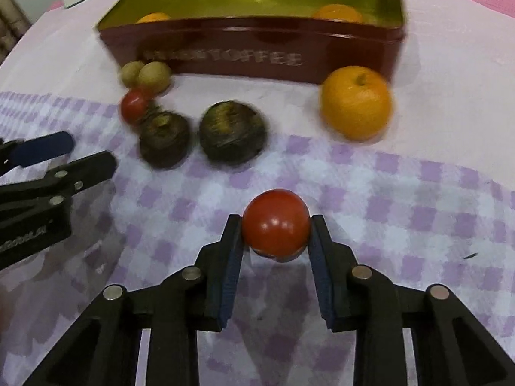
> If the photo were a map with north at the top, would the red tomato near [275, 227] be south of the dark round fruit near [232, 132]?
yes
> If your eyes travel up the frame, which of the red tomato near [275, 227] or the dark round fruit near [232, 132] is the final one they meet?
the dark round fruit
